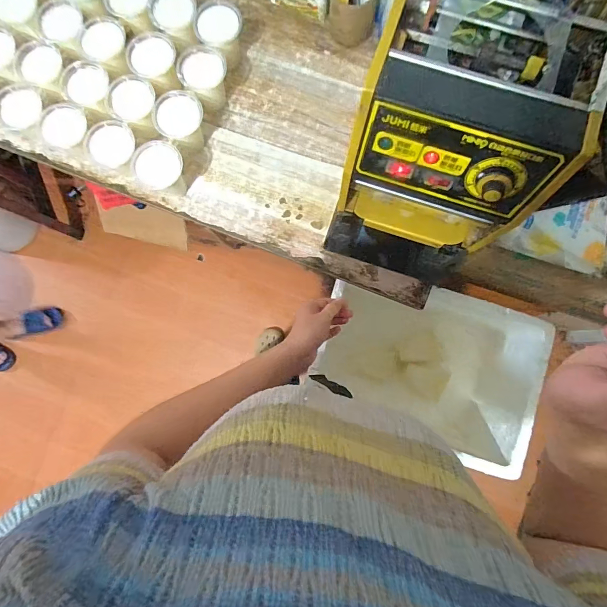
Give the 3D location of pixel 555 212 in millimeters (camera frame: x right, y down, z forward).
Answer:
(423, -152, 607)

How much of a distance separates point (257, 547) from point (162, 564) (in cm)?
5.1

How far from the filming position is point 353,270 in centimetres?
70.8

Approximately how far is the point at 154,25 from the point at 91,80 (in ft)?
0.516

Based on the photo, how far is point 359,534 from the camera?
218mm

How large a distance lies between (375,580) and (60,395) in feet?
5.621

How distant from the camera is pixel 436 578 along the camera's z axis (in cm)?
20.2

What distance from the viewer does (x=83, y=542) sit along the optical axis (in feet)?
0.657

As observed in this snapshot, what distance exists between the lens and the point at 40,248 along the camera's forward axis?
141.6cm

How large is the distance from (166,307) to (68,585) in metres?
1.386

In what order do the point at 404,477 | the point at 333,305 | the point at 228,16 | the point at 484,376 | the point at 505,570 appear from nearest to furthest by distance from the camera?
the point at 505,570
the point at 404,477
the point at 333,305
the point at 228,16
the point at 484,376

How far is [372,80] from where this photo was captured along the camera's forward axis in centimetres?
33.5

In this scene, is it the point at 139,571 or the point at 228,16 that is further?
the point at 228,16

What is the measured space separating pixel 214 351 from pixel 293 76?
3.614 ft

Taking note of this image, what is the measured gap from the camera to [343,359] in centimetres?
89.0

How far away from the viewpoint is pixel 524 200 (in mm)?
385

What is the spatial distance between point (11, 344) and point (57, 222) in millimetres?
502

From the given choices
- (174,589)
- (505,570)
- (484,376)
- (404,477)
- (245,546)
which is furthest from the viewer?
(484,376)

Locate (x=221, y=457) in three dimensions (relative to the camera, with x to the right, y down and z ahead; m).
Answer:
(-0.060, 0.112, 0.263)

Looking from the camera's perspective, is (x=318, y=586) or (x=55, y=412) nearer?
(x=318, y=586)

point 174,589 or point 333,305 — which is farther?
point 333,305

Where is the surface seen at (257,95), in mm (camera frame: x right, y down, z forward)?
(-96, -430, 748)

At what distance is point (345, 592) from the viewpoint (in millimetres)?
183
